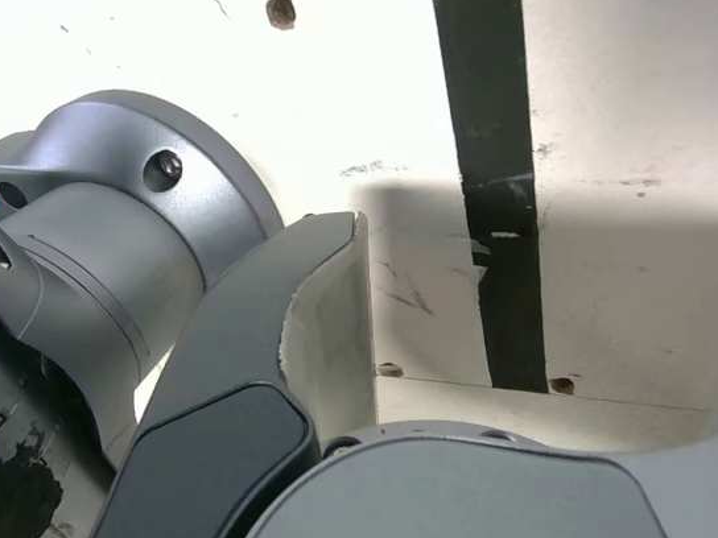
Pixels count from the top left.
The camera is separated from the spot at pixel (100,131) by 164mm.
Of the spot at pixel (73,400) and the spot at pixel (582,34), the shallower in depth is the spot at pixel (582,34).
A string stretched from the spot at pixel (73,400) to the spot at pixel (384,73) would measure 122mm.
The nearer to the camera, of the spot at pixel (242,335) and the spot at pixel (384,73), is the spot at pixel (242,335).
The camera is separated from the spot at pixel (603,273) by 151mm.
